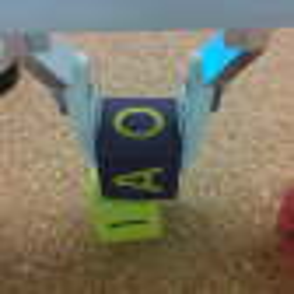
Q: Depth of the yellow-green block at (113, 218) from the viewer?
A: About 0.186 metres.
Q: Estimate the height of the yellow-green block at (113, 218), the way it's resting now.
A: About 0.034 metres.
